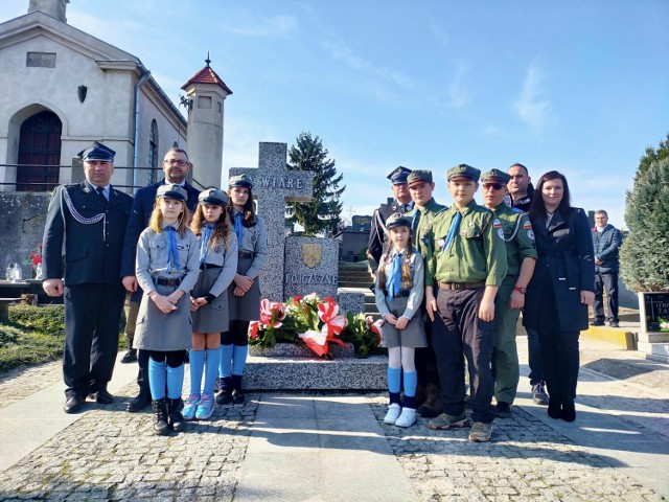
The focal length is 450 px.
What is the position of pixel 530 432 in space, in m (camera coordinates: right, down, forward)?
(1.52, 1.40, 3.50)

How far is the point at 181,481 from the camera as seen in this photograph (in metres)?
2.53

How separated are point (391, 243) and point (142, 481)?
102 inches

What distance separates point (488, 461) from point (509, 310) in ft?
4.51

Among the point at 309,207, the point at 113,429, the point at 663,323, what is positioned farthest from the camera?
the point at 309,207

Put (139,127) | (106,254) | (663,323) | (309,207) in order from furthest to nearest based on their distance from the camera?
(309,207)
(139,127)
(663,323)
(106,254)

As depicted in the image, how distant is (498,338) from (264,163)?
13.7 ft

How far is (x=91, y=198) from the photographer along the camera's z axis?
13.4 feet

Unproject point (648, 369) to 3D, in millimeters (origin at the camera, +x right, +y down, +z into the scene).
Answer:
(3881, 1466, 5594)

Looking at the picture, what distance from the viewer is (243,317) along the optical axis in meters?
4.12

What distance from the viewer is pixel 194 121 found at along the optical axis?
19297 millimetres

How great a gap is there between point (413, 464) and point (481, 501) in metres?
0.54

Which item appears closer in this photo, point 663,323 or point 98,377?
point 98,377

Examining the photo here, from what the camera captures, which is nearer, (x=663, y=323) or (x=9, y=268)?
(x=663, y=323)

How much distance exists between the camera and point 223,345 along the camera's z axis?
161 inches

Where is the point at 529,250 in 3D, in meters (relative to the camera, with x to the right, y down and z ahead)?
(1.62, 0.00, 3.75)

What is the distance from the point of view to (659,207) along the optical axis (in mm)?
6891

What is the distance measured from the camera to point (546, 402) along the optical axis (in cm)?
436

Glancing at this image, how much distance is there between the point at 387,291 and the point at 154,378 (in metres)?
1.97

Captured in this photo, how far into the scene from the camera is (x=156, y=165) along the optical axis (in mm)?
19062

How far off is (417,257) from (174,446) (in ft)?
7.56

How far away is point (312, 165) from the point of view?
3759 cm

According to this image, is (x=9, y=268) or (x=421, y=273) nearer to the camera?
(x=421, y=273)
